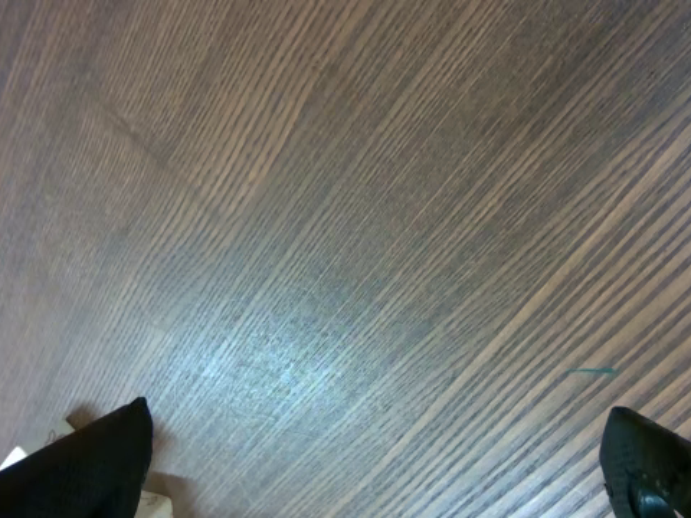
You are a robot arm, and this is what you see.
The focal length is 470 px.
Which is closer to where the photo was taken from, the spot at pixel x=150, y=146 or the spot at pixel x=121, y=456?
spot at pixel x=121, y=456
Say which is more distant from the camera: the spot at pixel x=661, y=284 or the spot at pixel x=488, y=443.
spot at pixel x=488, y=443
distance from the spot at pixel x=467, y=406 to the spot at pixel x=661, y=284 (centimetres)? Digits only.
9.1
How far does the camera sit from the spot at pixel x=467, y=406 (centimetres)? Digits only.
19.9
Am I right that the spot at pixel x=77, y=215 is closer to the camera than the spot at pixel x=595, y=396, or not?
nope
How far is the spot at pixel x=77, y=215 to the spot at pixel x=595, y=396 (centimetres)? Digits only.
26.1
